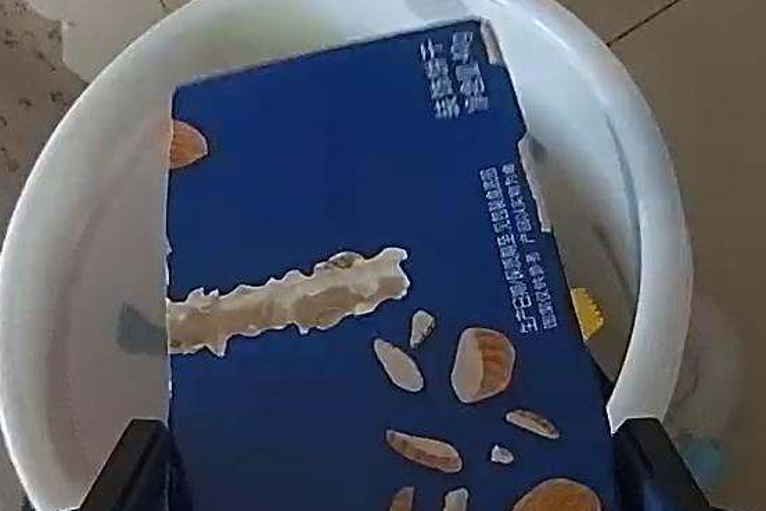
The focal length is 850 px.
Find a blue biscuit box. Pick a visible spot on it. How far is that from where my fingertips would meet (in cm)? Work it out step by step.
Where the fingertips would meet: pixel (404, 454), depth ≈ 12.9 cm
Blue biscuit box: pixel (387, 396), depth ≈ 10.9 cm
Ahead = object depth − fingertip depth = 10.9 − 12.9 = -2.0 cm
Right of the fingertips ≈ -0.2 cm
Down from the fingertips ≈ -1.3 cm
Distance = √(ahead² + right² + down²) = √((-2.0)² + (-0.2)² + (-1.3)²) = 2.4 cm
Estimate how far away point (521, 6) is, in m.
0.21
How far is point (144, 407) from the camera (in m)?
0.27
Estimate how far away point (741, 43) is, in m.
0.52
